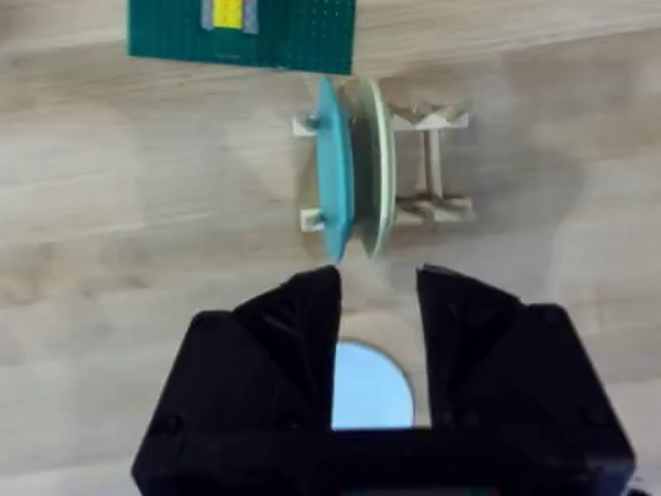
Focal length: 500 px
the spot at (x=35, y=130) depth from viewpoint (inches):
15.3
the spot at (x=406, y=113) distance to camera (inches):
14.2
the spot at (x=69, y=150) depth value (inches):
15.3
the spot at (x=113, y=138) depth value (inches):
15.2
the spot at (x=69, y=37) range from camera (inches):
14.8
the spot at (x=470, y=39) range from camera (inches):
14.1
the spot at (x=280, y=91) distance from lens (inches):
14.7
